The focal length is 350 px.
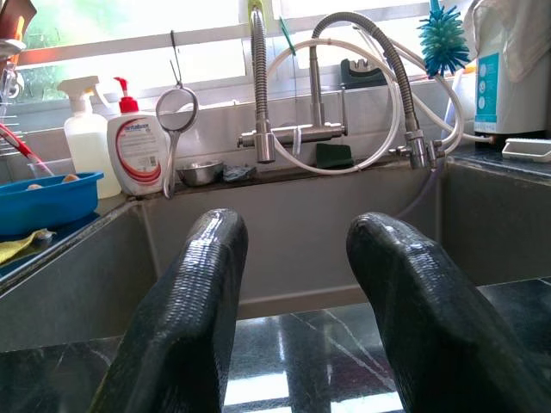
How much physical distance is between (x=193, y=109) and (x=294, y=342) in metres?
0.509

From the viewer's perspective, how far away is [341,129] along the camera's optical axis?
0.576 metres

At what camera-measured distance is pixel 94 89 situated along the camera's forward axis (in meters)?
0.562

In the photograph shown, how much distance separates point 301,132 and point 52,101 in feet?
1.594

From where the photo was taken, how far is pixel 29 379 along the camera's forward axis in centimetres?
15.3

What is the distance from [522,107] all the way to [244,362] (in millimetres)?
549

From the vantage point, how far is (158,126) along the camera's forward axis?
1.870 ft

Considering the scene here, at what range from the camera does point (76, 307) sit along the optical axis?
36.3 centimetres

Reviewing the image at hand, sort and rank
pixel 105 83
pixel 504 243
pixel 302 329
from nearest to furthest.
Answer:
1. pixel 302 329
2. pixel 504 243
3. pixel 105 83

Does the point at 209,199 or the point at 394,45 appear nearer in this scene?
the point at 394,45

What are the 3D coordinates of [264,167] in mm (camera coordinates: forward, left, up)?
(600, 23, 63)

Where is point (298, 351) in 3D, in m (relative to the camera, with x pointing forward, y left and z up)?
(0.139, -0.008, -0.059)

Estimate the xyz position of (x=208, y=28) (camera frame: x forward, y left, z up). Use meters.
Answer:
(0.585, 0.117, 0.295)

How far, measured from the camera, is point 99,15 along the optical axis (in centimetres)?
63.8

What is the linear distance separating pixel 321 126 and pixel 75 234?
388mm

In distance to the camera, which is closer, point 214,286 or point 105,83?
point 214,286

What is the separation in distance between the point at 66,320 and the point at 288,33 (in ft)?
1.683

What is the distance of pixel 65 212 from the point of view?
43.6 centimetres

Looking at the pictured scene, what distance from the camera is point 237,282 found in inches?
3.32

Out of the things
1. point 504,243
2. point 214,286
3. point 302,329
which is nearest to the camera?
point 214,286

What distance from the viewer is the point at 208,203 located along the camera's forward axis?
577 mm

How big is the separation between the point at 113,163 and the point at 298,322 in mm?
502

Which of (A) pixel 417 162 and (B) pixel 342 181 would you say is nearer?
(A) pixel 417 162
